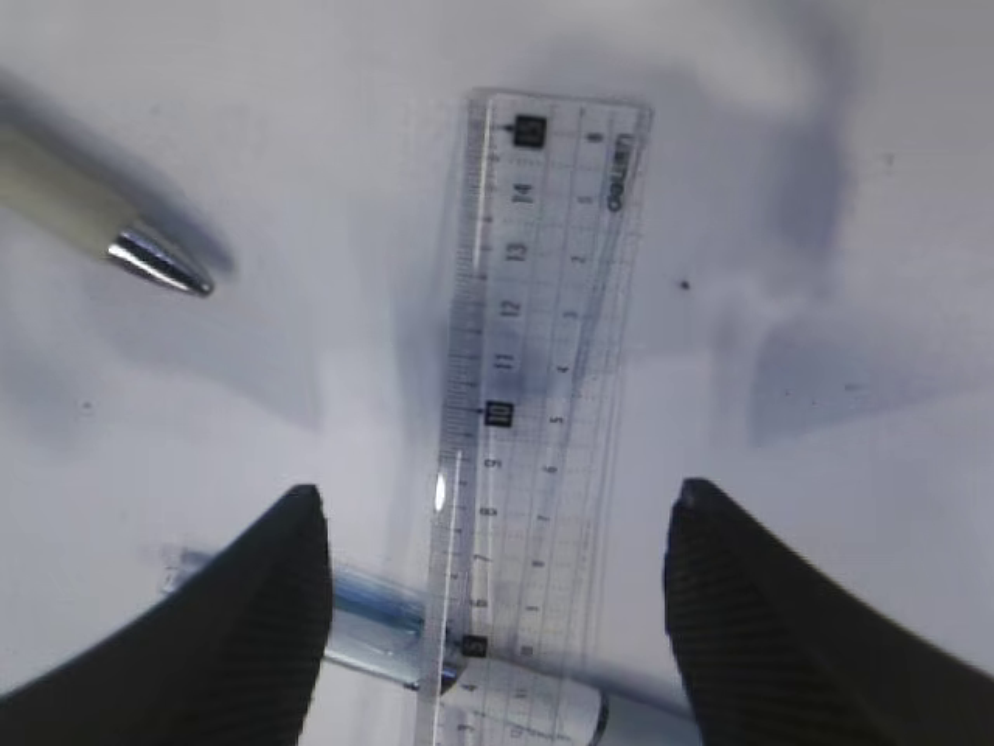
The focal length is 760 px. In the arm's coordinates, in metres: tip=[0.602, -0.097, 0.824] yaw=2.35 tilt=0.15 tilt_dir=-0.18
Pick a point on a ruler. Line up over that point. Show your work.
Ruler: pixel (536, 375)
Spot straight below the gripper: (506, 414)
Error right in the image ≈ 0.005 m
Error up in the image ≈ 0.008 m
Image right, in the arm's axes = (cos(yaw), sin(yaw)) = (cos(2.35), sin(2.35)) = (-0.703, 0.711)
Image up, in the arm's axes = (-sin(yaw), cos(yaw)) = (-0.711, -0.703)
Move = error right × image right + error up × image up = 0.005 × (-0.703, 0.711) + 0.008 × (-0.711, -0.703) = (-0.009, -0.002) m
New position = tip + move = (0.602, -0.097) + (-0.009, -0.002) = (0.593, -0.099) m
Length of the move = √((-0.009)² + (-0.002)²) = 0.009 m
Lined up before moving (within 0.02 m)? 0.009 < 0.02, so yes
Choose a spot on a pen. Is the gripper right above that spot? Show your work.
Pen: pixel (375, 630)
Spot straight below the gripper: (506, 414)
Error right in the image ≈ -0.025 m
Error up in the image ≈ -0.048 m
Image right, in the arm's axes = (cos(yaw), sin(yaw)) = (cos(2.35), sin(2.35)) = (-0.703, 0.711)
Image up, in the arm's axes = (-sin(yaw), cos(yaw)) = (-0.711, -0.703)
Move = error right × image right + error up × image up = -0.025 × (-0.703, 0.711) + (-0.048) × (-0.711, -0.703) = (0.052, 0.016) m
New position = tip + move = (0.602, -0.097) + (0.052, 0.016) = (0.654, -0.081) m
Length of the move = √(0.052² + 0.016²) = 0.054 m
Lined up (within 0.02 m)? 0.054 ≥ 0.02, so no
